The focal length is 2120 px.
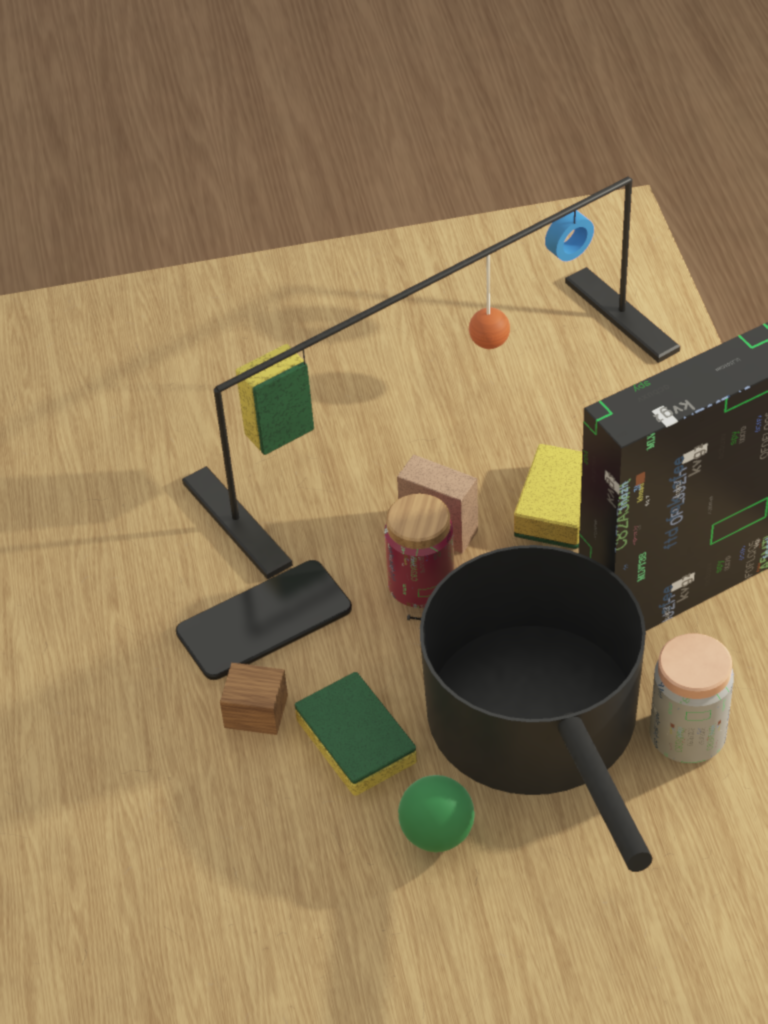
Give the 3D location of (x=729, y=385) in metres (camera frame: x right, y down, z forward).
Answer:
(0.300, -0.110, 1.839)

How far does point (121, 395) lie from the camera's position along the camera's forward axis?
2.260 metres

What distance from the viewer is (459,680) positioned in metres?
1.982

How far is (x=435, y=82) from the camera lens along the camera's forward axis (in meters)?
4.111

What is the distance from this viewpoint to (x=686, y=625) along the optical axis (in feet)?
6.623

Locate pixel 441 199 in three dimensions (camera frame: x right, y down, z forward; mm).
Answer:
(105, -572, 3878)

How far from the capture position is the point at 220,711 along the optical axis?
6.481 feet

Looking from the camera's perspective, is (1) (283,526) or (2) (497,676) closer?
(2) (497,676)

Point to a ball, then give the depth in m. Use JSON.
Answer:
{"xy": [436, 813], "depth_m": 1.817}

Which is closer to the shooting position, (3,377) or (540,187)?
(3,377)

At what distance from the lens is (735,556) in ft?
6.600

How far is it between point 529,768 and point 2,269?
86.74 inches

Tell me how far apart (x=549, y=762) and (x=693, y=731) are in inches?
5.16

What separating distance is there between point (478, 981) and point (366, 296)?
2.812 feet

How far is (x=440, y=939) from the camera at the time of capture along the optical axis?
180.5 cm

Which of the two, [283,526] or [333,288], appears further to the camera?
[333,288]

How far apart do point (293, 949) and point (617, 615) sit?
16.74 inches

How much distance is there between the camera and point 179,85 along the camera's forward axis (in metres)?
4.141
